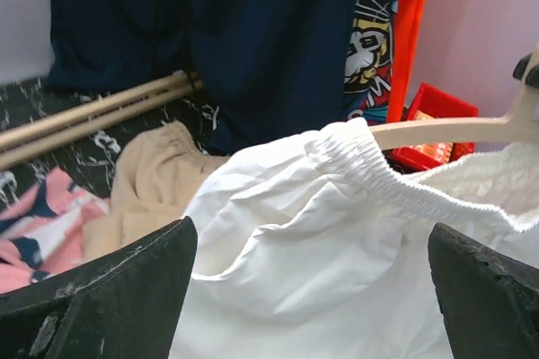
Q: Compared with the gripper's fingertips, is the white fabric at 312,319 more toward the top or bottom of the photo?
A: Bottom.
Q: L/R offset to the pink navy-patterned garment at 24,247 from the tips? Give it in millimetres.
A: 304 millimetres to the left.
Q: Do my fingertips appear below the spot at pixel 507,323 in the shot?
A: No.
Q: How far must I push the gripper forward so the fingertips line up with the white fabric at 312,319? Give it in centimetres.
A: Roughly 4.0 centimetres.
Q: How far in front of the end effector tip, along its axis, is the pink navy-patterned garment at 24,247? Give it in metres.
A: Roughly 0.127 metres.
